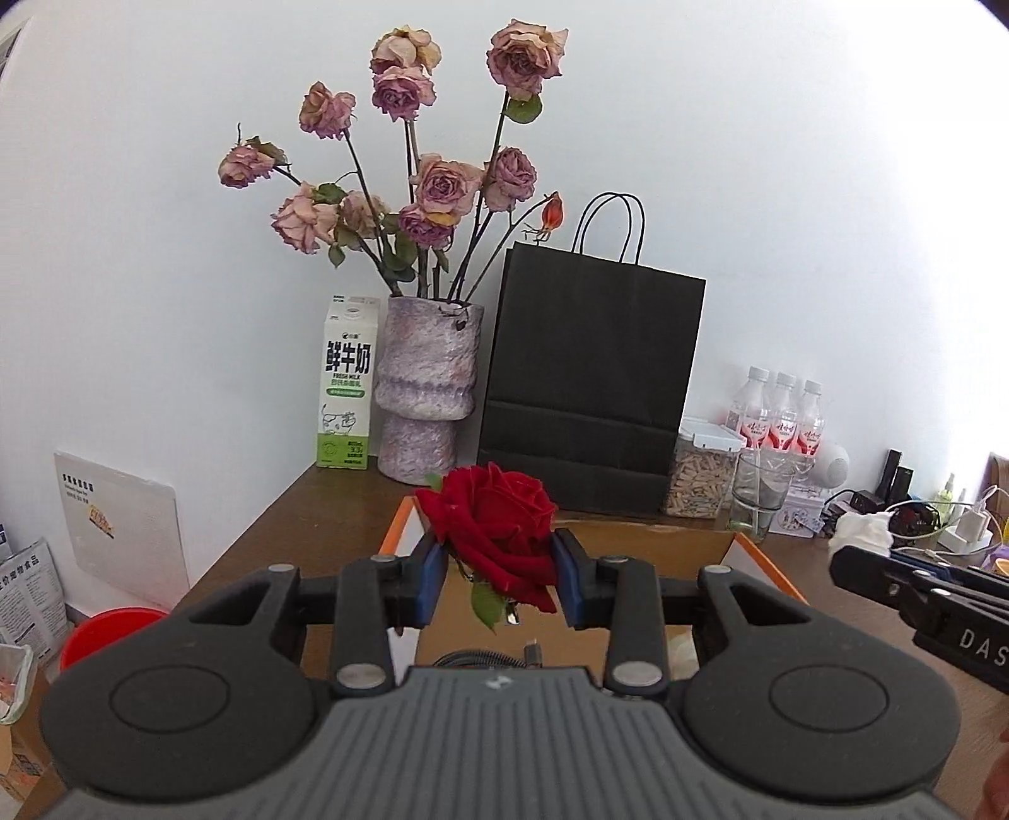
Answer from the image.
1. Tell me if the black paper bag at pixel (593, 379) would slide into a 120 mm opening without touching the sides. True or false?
false
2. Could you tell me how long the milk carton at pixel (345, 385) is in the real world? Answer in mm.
about 234 mm
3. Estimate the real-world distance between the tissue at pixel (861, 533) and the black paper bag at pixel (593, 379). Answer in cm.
about 43.7 cm
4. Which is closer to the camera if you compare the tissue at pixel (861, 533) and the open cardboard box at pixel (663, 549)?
the tissue
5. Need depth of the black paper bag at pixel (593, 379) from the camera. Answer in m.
about 0.584 m
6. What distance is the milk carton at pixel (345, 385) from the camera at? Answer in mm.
about 600 mm
